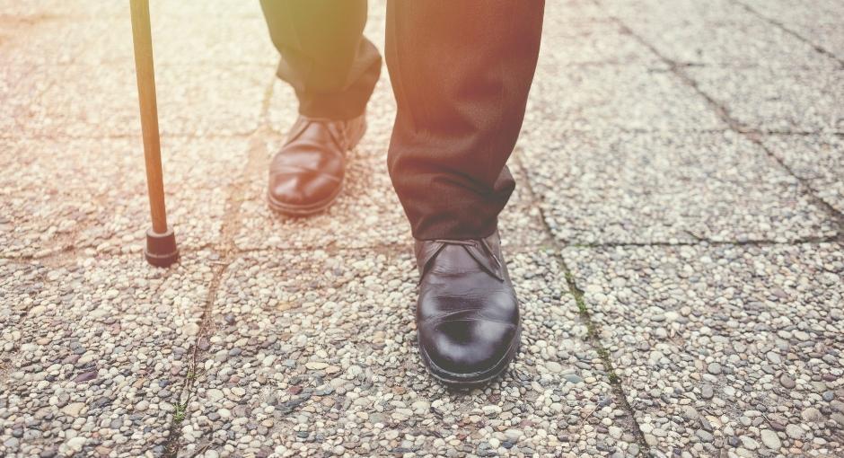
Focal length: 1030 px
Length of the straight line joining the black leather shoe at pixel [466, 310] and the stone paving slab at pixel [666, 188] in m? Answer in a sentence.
A string stretched from the black leather shoe at pixel [466, 310] to the stone paving slab at pixel [666, 188] would measure 0.49m.
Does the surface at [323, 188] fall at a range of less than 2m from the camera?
Yes.
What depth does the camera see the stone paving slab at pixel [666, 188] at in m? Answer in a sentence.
In this image, the depth of the stone paving slab at pixel [666, 188] is roughly 1.48m.
